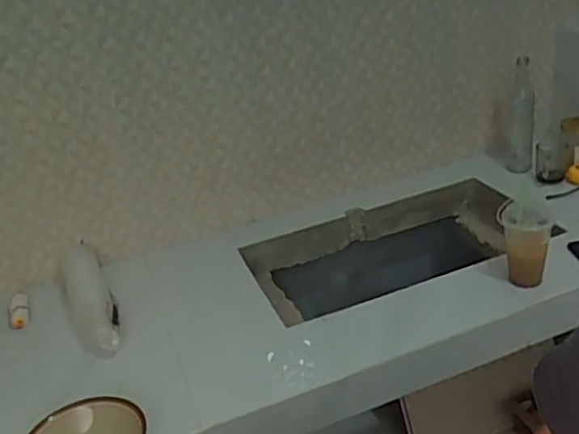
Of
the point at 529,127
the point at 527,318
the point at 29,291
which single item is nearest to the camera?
the point at 527,318

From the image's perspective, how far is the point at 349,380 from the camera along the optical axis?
100.9 centimetres

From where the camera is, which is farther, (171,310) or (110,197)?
(110,197)

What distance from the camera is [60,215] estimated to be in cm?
132.4

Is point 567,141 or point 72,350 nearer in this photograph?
point 72,350

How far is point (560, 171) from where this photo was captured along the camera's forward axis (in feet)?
4.974

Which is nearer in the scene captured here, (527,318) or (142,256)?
(527,318)

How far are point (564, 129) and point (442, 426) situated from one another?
91.2 centimetres

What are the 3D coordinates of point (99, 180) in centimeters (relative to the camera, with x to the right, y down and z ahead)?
(-41.1, -7.8, 133.1)

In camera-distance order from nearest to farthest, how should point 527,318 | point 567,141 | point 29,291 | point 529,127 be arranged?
point 527,318, point 29,291, point 567,141, point 529,127

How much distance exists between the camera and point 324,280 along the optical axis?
1634mm

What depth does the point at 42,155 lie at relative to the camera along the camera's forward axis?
1.271m

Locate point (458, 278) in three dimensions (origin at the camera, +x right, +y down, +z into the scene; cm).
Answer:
(32.3, 11.7, 117.2)

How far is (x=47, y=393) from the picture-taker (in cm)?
114.2

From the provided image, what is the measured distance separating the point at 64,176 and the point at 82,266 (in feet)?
0.720

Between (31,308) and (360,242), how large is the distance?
78.2cm

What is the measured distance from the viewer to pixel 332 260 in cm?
156.5

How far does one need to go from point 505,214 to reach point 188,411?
655mm

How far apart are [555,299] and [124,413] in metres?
0.777

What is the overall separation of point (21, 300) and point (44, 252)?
0.121 metres

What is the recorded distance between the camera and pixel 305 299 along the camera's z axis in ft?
5.421

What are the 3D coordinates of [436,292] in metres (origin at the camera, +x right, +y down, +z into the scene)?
(0.272, 0.140, 1.137)

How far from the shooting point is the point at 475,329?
106.5 cm
